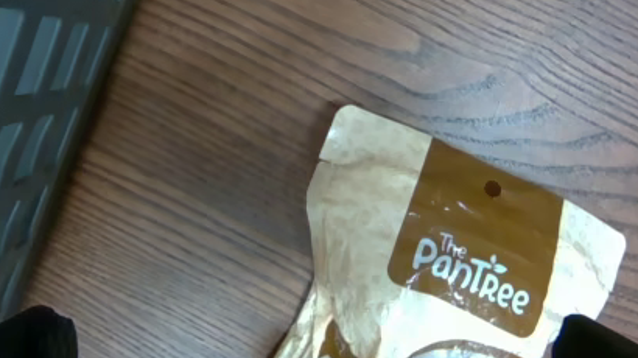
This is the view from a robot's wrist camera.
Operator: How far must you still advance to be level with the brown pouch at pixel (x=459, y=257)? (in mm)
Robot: Around 99 mm
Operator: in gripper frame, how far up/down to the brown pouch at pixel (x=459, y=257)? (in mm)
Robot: Down 57 mm
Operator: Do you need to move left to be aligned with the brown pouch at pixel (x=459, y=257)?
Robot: Nope
